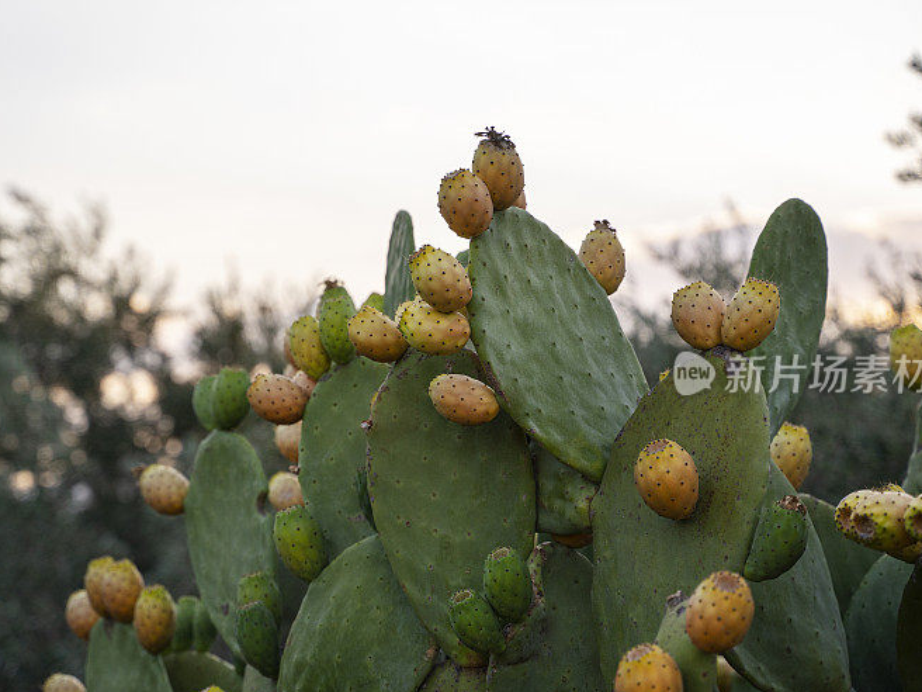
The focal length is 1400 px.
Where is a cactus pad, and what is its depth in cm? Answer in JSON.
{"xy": [551, 342], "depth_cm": 132.9}
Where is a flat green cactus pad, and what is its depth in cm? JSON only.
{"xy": [668, 543], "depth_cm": 118.7}
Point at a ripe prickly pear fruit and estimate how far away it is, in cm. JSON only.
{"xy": [650, 688], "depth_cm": 102.2}
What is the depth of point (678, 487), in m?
1.138
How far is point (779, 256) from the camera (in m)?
1.438
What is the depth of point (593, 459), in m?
1.280
